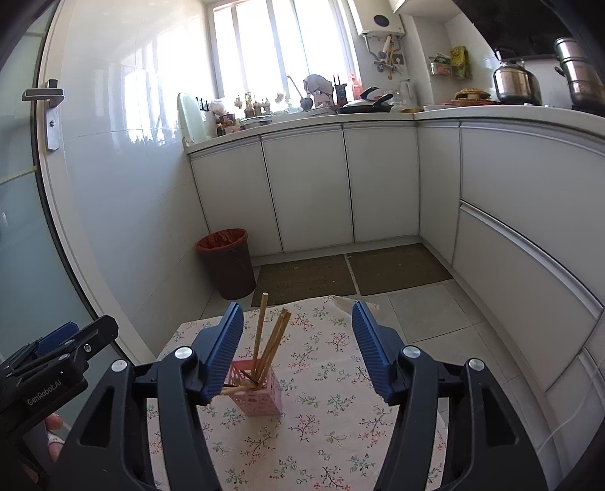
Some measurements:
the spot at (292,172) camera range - 110.9 cm
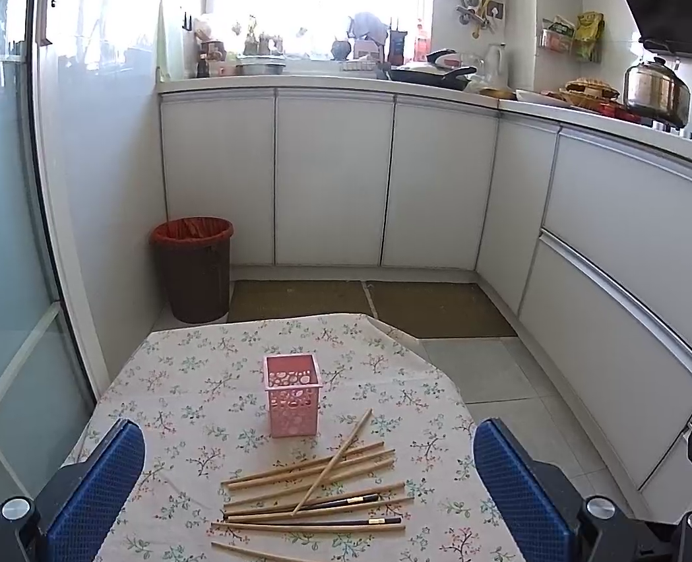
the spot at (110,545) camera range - 34.9 cm
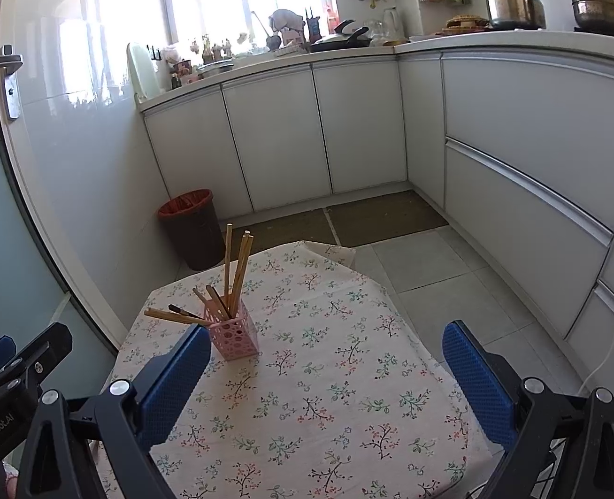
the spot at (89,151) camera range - 70.8 cm
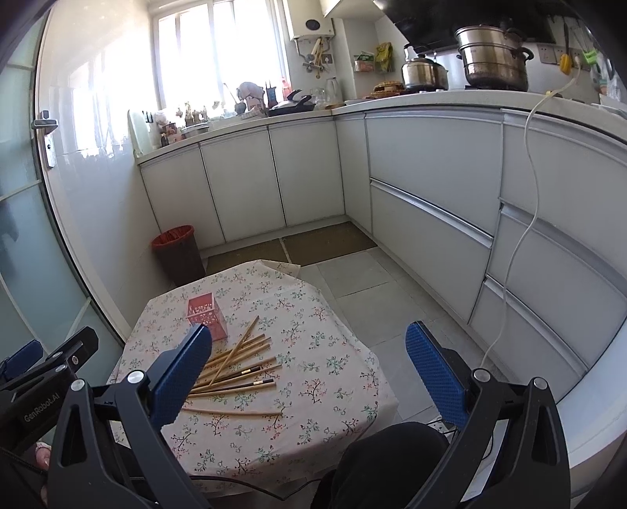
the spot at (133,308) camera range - 83.8 cm
